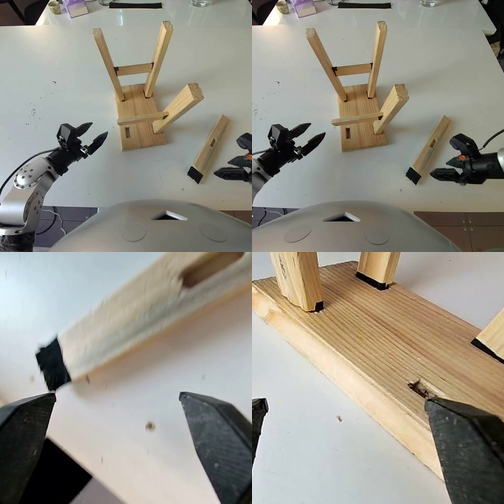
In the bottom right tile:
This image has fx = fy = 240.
Input: Which one is closer up, the spot at pixel (423, 321) or the spot at pixel (268, 297)?
Output: spot at pixel (268, 297)
Input: Tell me if the spot at pixel (292, 275) is beyond 10 centimetres from the camera.
Output: Yes.
Input: Would the spot at pixel (401, 450) be more than 30 centimetres from the camera in this shot?
Output: No.
Input: depth of the spot at pixel (371, 278)
Measure in cm. Just the number.
Output: 27.2
Input: How distant is the spot at pixel (355, 273) from the spot at pixel (371, 278), in cm? Just the number.
Output: 2.7
Input: Say the depth of the spot at pixel (274, 335). Measure in cm. Just the number.
Output: 21.8
